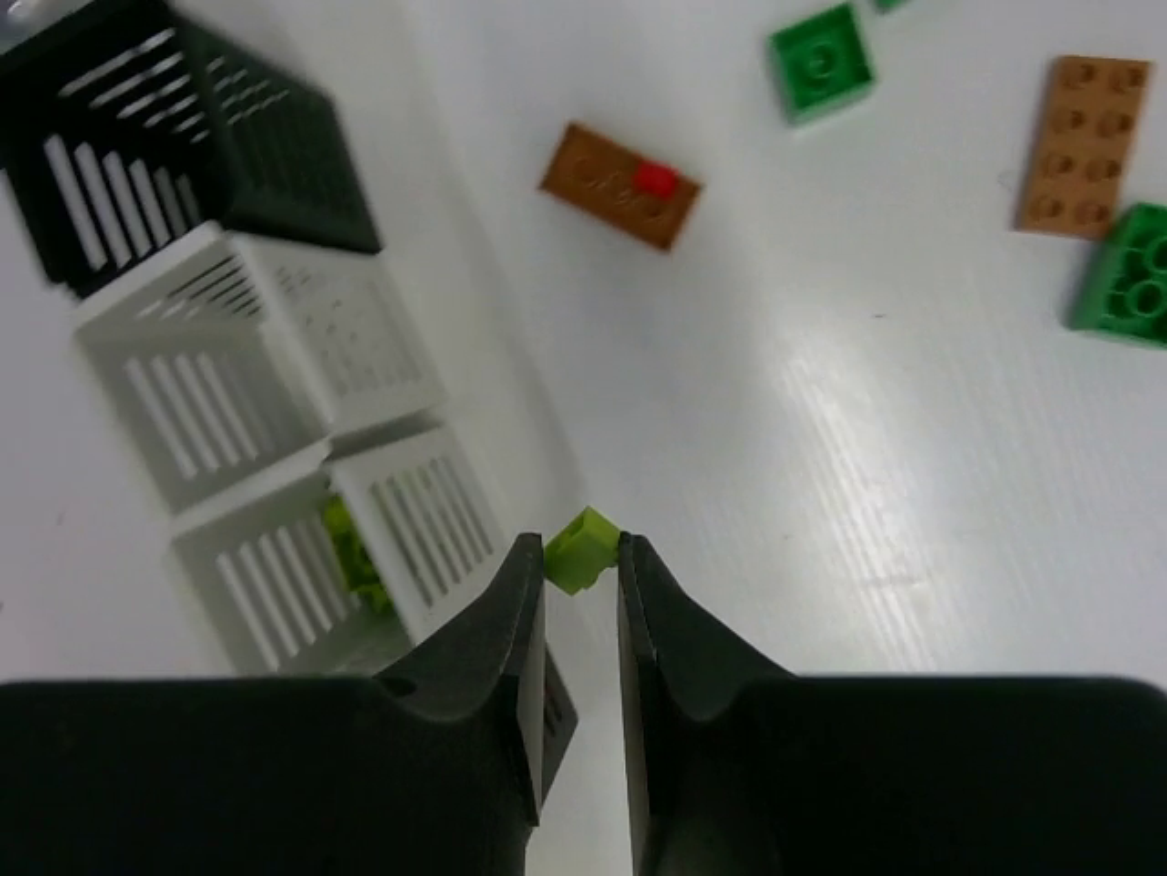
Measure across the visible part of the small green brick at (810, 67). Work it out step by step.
Actual size ≈ 3.4 cm
Opposite edges: (779, 78), (865, 49)
Apparent size = √((865 − 779)² + (78 − 49)²) = 91 px
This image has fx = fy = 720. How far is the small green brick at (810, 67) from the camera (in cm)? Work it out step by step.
Depth = focal length × actual size ÷ apparent size = 720 × 3.4 ÷ 91 = 26.9 cm
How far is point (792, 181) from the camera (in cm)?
29.7
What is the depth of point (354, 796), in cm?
3.5
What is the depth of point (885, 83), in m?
0.285
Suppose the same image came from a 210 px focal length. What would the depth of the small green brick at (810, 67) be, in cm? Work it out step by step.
Depth = focal length × actual size ÷ apparent size = 210 × 3.4 ÷ 91 = 7.8 cm
